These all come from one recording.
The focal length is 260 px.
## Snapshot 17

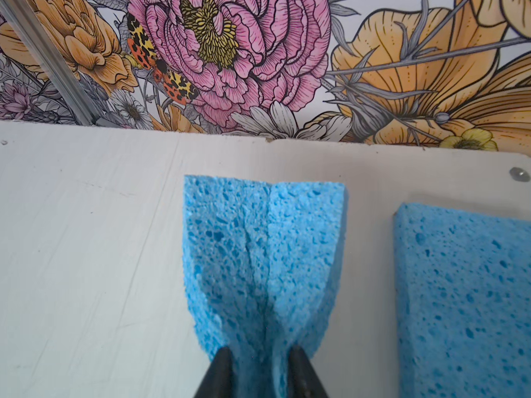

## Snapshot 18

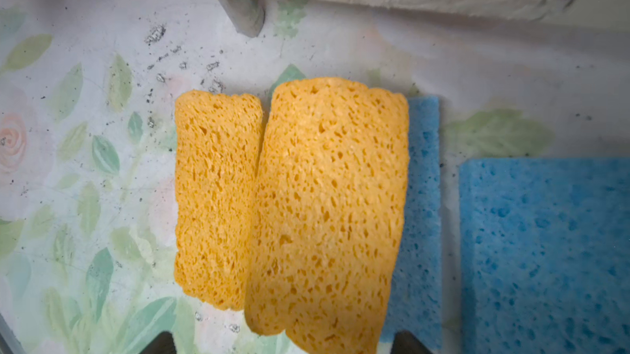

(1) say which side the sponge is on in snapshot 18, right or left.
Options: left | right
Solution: left
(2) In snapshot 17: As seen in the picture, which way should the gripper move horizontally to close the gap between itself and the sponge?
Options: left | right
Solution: right
